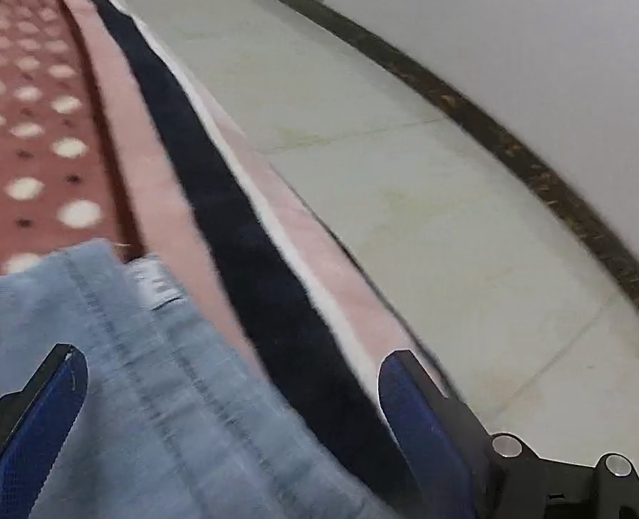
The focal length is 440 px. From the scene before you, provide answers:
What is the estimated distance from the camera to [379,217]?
40.73 inches

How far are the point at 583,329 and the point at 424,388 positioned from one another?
1.05 metres

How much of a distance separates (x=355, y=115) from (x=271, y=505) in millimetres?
1324

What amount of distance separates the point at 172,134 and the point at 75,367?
0.18 metres

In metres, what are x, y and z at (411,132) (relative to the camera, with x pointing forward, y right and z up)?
(1.319, 0.298, 0.390)

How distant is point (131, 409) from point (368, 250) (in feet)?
2.81

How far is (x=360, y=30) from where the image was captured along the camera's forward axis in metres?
1.64

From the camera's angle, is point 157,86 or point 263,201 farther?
point 157,86

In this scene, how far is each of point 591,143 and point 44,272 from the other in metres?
1.31

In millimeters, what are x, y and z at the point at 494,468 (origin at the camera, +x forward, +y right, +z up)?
(73, 35, -40)

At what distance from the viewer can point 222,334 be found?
164 millimetres

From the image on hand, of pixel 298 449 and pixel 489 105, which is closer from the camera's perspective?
pixel 298 449

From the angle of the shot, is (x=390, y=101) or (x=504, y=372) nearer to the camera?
(x=504, y=372)

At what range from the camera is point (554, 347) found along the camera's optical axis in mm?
878

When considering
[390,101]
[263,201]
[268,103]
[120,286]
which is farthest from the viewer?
[390,101]

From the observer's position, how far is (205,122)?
0.887 feet

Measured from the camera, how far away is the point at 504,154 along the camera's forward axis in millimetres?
1297

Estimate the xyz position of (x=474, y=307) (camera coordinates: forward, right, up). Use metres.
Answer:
(0.911, 0.339, -0.104)

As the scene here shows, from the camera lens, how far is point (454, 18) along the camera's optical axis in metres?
1.28

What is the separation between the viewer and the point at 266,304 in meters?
0.18

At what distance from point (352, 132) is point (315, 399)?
118.5 centimetres

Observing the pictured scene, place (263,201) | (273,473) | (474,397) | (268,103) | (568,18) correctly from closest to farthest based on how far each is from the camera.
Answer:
1. (273,473)
2. (263,201)
3. (474,397)
4. (568,18)
5. (268,103)

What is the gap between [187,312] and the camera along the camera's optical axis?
0.16 meters
